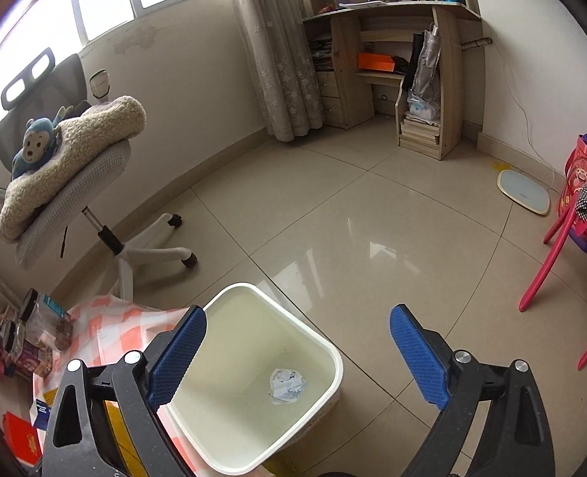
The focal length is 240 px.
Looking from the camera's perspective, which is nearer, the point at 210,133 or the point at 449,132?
the point at 449,132

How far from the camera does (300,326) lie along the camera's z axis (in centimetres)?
28.0

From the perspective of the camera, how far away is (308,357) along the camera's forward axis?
426 mm

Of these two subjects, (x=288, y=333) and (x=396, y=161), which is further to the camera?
(x=396, y=161)

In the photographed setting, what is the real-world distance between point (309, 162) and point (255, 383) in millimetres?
951

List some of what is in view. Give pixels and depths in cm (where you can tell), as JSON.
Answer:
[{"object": "bin", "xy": [259, 296], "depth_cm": 33.1}, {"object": "yellow wrapper", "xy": [120, 428]}]

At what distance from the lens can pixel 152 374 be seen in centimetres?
6.0

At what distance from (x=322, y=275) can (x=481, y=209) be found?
612 mm

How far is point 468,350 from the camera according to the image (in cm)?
38.8

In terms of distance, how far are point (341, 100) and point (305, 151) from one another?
374mm

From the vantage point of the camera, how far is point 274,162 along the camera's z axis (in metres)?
1.173

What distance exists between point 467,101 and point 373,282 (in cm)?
108.0

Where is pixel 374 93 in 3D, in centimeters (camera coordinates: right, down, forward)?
(53.0, -96.4, 130.5)

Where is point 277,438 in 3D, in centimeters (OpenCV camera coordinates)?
(-3.6, 40.5, 35.6)

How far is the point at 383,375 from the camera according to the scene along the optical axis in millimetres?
424

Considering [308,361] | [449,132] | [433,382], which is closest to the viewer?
[433,382]

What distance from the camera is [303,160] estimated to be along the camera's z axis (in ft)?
3.666

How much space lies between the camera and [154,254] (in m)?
0.735
